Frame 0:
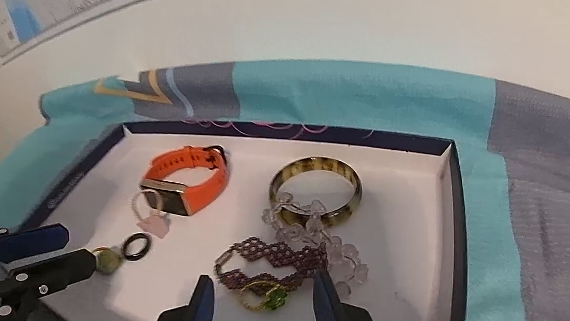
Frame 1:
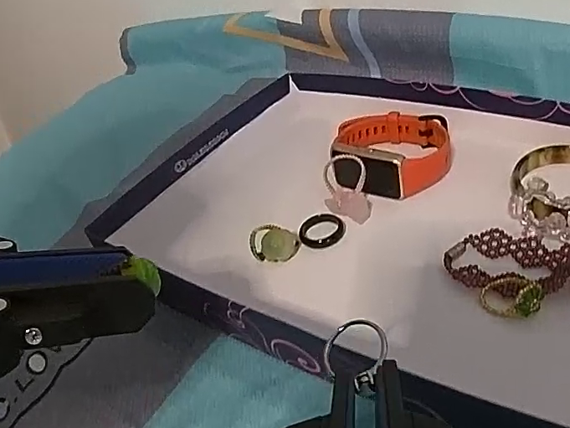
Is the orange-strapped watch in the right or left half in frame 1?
right

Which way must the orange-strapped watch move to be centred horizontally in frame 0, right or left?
right

